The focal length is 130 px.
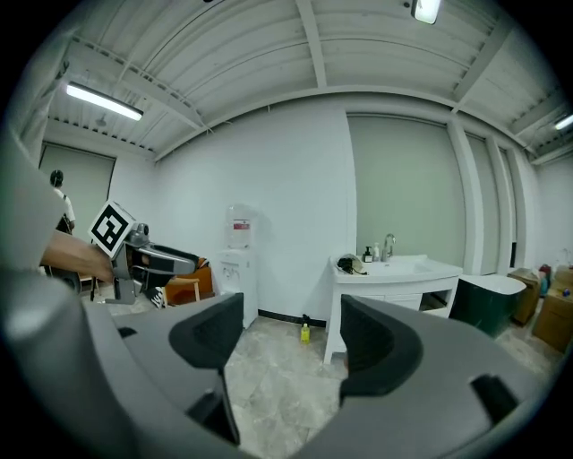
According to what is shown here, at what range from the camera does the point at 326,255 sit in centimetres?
132.2

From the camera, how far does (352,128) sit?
138.9cm

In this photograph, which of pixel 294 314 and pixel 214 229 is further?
pixel 214 229

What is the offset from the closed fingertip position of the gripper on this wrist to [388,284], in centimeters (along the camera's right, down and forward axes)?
(64.8, 30.5, 61.0)

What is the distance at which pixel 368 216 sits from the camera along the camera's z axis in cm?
133.5

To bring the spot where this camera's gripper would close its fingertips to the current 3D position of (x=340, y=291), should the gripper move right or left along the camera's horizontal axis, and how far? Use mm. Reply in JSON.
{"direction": "right", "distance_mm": 351}

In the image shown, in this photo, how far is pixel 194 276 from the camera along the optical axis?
1573 millimetres

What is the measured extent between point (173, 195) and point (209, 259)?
161.4cm

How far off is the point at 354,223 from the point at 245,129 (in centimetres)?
193.7

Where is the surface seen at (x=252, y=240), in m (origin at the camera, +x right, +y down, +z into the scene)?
(-0.423, 0.137, 1.540)

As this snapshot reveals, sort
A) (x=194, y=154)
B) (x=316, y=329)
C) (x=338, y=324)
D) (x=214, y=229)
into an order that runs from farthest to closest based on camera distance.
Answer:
(x=194, y=154)
(x=214, y=229)
(x=316, y=329)
(x=338, y=324)

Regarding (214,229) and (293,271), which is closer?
(293,271)

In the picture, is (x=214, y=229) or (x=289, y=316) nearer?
(x=289, y=316)

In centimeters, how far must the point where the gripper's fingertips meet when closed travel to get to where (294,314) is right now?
162.2

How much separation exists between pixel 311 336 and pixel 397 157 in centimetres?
223.8

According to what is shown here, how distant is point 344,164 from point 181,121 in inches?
111.35

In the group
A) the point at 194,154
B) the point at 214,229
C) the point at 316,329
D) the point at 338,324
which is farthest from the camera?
the point at 194,154

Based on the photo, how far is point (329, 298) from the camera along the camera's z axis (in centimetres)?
130.3

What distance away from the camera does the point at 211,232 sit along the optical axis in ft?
5.890

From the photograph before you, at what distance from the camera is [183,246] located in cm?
202.7

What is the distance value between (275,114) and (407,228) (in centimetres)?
219.9

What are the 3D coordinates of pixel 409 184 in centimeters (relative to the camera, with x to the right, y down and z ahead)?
(139.0, -51.3, 119.8)

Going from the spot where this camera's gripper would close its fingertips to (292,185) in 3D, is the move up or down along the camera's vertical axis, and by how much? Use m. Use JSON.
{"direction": "up", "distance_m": 0.534}

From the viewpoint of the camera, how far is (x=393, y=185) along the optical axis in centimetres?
125.5

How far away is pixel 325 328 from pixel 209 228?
6.605 ft

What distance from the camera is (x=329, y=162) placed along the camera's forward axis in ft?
4.340

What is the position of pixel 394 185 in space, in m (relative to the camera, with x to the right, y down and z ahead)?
(1.194, -0.494, 1.253)
